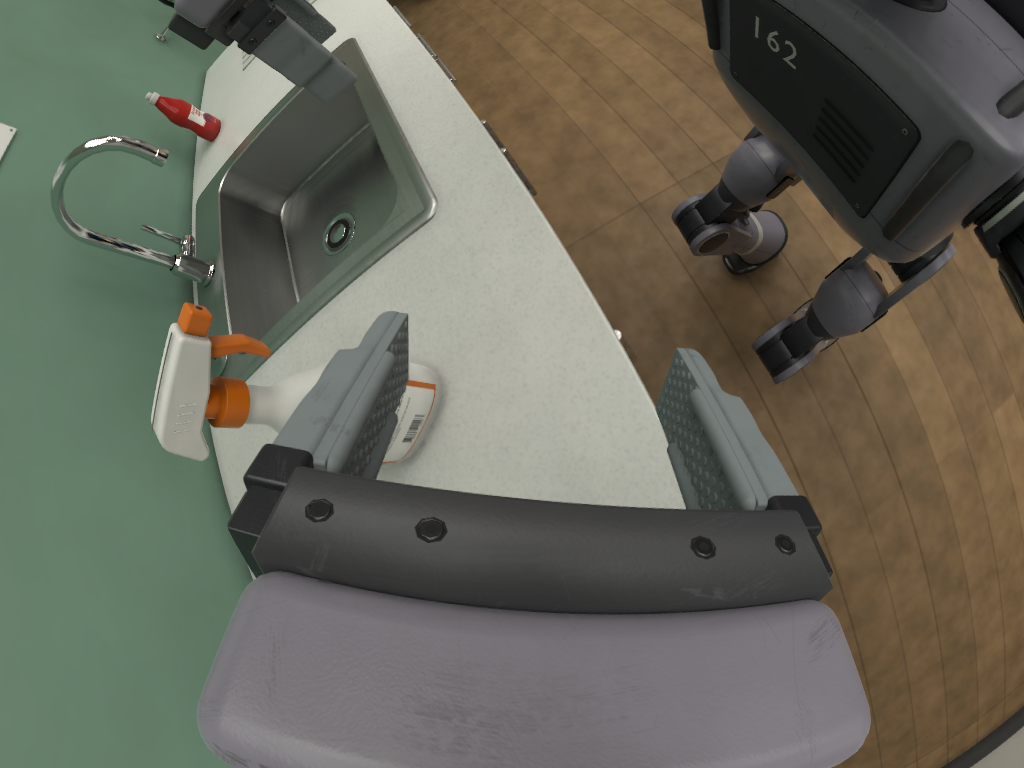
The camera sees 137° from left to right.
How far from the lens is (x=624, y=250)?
4.204 feet

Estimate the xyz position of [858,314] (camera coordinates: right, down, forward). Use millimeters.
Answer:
(583, -117, 552)

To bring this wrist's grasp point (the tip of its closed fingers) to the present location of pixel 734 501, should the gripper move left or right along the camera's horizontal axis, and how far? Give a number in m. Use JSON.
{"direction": "right", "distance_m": 0.045}

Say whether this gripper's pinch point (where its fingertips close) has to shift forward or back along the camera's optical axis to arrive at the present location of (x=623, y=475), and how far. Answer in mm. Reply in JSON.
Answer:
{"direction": "forward", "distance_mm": 199}

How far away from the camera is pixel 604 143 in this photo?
1.335 meters

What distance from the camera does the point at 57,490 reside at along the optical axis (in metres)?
0.312

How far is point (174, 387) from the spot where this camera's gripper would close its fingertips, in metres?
0.202

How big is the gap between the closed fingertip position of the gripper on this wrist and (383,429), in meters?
0.060

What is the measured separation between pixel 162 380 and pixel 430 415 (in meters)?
0.257

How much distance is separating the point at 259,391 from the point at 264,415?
0.054ft

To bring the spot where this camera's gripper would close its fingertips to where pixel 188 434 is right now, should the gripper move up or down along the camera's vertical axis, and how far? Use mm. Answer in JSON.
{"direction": "down", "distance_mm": 38}

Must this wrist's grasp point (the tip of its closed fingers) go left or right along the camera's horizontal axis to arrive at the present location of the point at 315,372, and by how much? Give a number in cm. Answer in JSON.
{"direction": "left", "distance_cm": 15.7}

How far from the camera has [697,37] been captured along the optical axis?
121.7 centimetres

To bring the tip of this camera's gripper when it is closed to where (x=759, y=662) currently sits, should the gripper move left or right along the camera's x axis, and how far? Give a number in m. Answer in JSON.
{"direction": "right", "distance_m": 0.024}

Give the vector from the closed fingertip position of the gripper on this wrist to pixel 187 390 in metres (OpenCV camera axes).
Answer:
(-0.196, 0.011, 0.044)

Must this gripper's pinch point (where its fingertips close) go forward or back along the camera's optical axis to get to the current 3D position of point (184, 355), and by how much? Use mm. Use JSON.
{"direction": "forward", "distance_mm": 34}

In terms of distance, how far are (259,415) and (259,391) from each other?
0.016 m

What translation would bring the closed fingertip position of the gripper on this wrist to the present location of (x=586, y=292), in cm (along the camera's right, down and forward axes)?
(5.7, -7.5, 22.6)

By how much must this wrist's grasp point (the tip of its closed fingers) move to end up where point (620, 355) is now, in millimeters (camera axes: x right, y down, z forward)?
(83, -17, 209)

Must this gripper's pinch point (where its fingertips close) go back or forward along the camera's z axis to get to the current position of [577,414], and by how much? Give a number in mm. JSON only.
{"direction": "forward", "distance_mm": 219}
